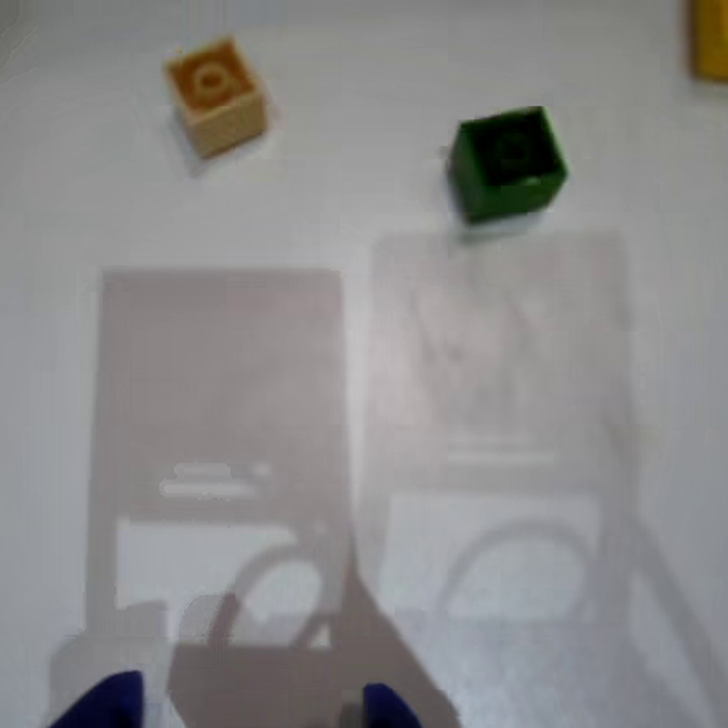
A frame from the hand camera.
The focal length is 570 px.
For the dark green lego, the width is 1 in.
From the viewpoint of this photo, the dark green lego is 5 in away.
